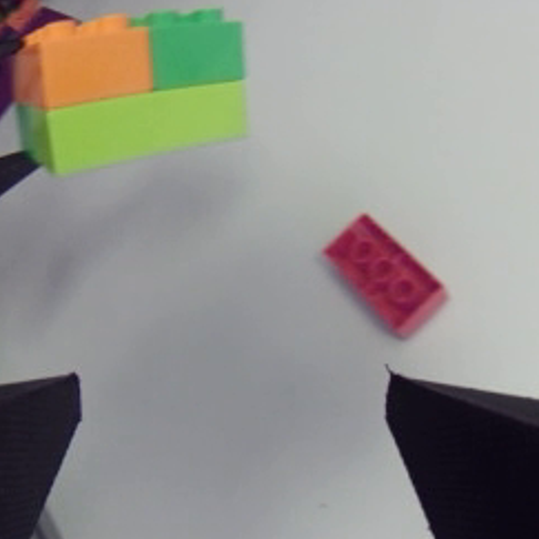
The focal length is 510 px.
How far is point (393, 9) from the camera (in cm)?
34.4
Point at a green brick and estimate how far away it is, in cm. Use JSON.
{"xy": [198, 54], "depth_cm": 13.7}
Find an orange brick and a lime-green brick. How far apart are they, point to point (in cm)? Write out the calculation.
Orange brick: at (85, 63), depth ≈ 12.1 cm
Lime-green brick: at (105, 131), depth ≈ 13.0 cm
Difference in the image plane ≈ 1.8 cm
Depth difference = 13.0 - 12.1 = 0.9 cm
Total distance = √(difference in the image plane² + depth difference²) = √(1.8² + 0.9²) = 2.0 cm
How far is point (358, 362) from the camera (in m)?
0.254
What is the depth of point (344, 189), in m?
0.302
